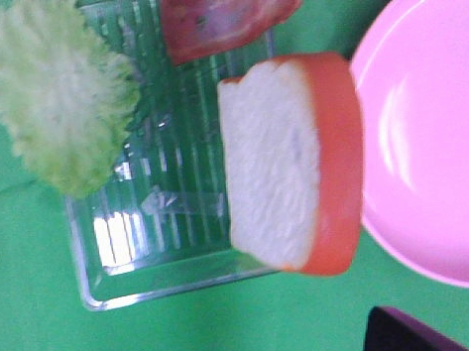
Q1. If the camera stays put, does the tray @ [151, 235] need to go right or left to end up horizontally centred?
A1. right

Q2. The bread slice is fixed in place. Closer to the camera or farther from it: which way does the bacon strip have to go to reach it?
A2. closer

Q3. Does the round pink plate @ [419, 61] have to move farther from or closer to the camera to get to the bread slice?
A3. closer

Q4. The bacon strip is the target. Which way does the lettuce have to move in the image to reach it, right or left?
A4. right

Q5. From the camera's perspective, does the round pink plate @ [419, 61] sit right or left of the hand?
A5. right

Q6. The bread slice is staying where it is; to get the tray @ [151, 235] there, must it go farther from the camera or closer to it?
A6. closer

